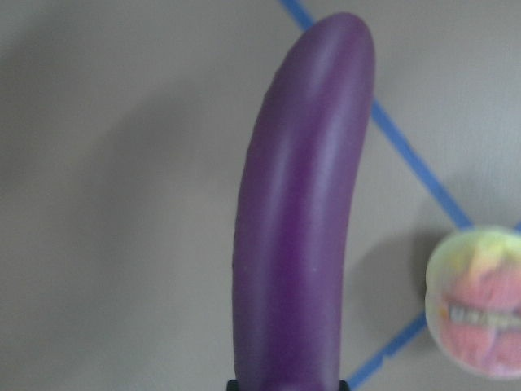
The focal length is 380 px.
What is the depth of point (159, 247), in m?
0.27
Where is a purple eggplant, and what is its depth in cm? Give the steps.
Location: (303, 158)
Edges: (238, 195), (349, 208)
Size in the image = sqrt((349 - 238)^2 + (208 - 195)^2) = 112 px
Actual size: about 3.4 cm
Depth = focal length * actual size / size in the image = 380 * 3.4 / 112 = 11.5 cm
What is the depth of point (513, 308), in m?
0.20
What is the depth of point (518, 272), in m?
0.21
